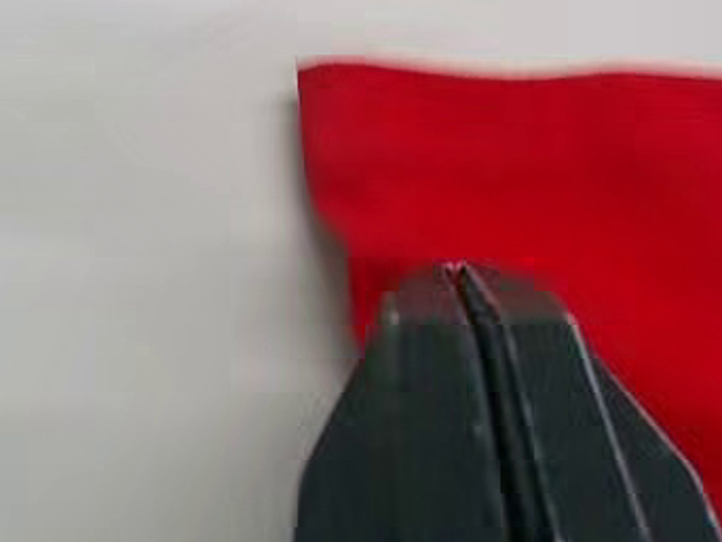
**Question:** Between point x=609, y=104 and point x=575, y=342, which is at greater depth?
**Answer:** Point x=609, y=104 lies farther out.

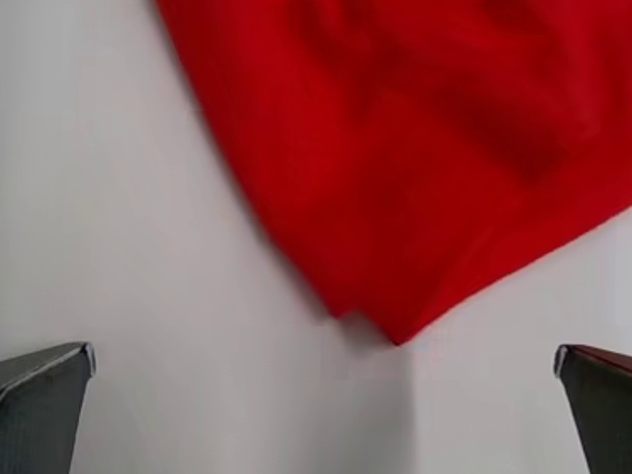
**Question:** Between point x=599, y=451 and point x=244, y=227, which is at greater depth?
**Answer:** Point x=244, y=227 lies farther out.

